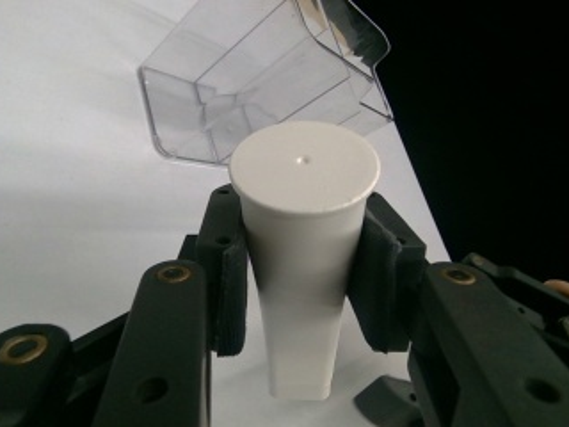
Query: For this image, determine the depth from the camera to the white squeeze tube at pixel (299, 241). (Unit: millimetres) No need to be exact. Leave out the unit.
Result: 79
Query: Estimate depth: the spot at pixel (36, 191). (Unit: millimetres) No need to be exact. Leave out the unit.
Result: 146
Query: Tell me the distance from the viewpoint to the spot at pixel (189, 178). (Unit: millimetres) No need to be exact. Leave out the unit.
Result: 214
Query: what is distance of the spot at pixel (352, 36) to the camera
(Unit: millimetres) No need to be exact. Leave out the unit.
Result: 245
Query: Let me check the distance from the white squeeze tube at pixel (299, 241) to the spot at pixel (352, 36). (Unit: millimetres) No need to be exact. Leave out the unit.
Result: 206
